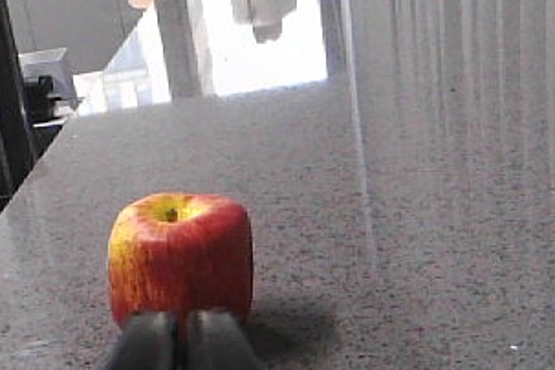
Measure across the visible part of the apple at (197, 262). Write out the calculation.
Real size ≈ 6.2 cm
Endpoints: (108, 262), (251, 262)
Apparent size = 251 − 108 = 143 px
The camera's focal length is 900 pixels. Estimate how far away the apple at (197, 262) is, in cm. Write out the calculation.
Depth = focal length × real size ÷ apparent size = 900 × 6.2 ÷ 143 = 39.0 cm
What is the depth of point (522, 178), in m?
0.547
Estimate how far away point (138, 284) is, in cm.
38.6
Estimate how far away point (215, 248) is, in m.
0.380
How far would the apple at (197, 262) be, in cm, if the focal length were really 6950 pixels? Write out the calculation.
Depth = focal length × real size ÷ apparent size = 6950 × 6.2 ÷ 143 = 301.3 cm
